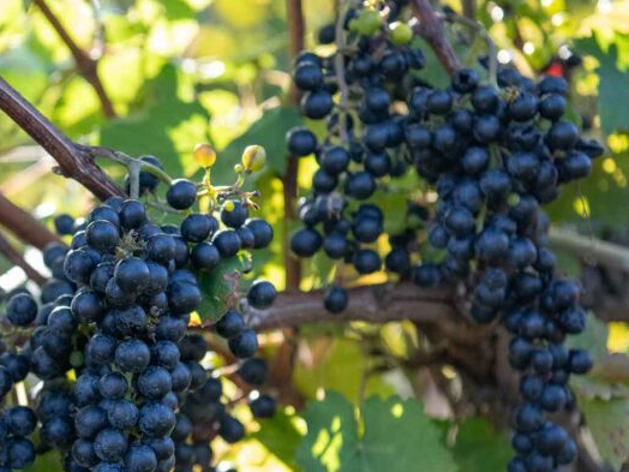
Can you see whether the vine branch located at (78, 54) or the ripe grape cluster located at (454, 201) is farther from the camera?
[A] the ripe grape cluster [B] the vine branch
B
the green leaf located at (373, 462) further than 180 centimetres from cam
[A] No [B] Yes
A
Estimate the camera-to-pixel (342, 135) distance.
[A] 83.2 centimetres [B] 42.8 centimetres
A
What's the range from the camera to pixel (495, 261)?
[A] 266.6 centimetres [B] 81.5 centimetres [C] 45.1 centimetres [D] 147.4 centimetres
B
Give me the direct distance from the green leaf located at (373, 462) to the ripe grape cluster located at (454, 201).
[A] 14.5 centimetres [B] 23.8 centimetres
A
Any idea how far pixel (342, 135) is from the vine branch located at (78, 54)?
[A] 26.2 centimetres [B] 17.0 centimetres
A
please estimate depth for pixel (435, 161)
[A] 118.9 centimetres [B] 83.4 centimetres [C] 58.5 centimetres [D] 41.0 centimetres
B
